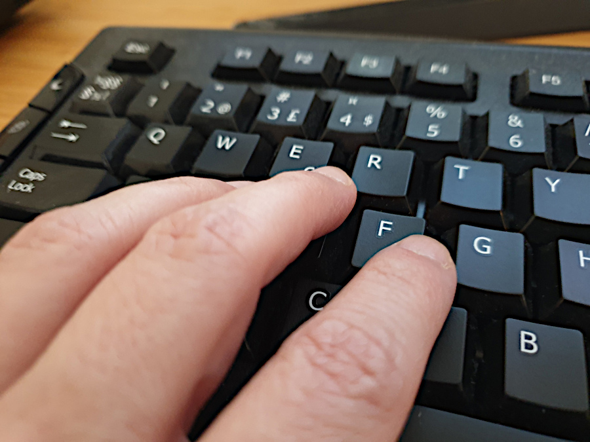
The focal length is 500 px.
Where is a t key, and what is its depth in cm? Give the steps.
Pixel: (467, 194)
Edge pixels: (427, 215), (503, 176)
Size in the image = sqrt((503 - 427)^2 + (215 - 176)^2) = 85 px
True size ≈ 1.7 cm
Depth = focal length * true size / size in the image = 500 * 1.7 / 85 = 10.0 cm
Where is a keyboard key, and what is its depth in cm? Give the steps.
Pixel: (85, 141)
Edge pixels: (33, 142), (135, 139)
Size in the image = sqrt((135 - 33)^2 + (142 - 139)^2) = 102 px
True size ≈ 2.5 cm
Depth = focal length * true size / size in the image = 500 * 2.5 / 102 = 12.3 cm
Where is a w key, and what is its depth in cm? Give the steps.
Pixel: (234, 156)
Edge pixels: (196, 158), (272, 153)
Size in the image = sqrt((272 - 196)^2 + (158 - 153)^2) = 76 px
True size ≈ 1.7 cm
Depth = focal length * true size / size in the image = 500 * 1.7 / 76 = 11.2 cm
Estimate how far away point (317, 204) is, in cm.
10.0
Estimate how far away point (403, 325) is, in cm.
9.1
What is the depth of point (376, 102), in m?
0.119
